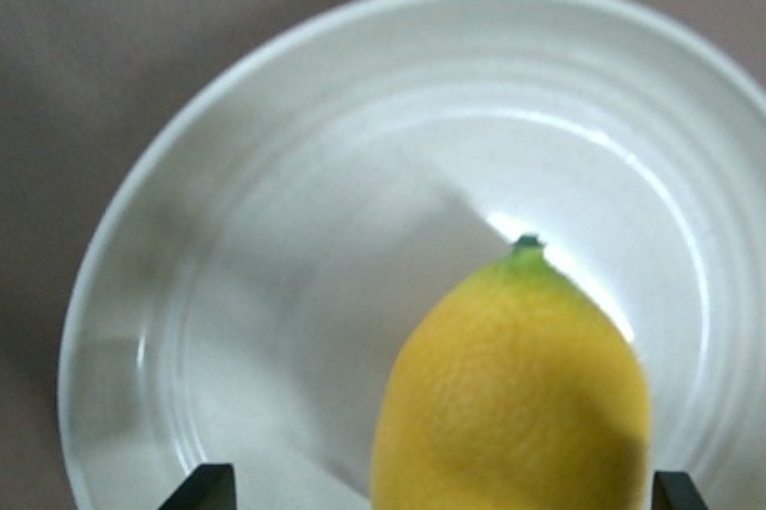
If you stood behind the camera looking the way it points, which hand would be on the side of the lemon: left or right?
right
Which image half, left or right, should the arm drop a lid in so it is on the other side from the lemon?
left
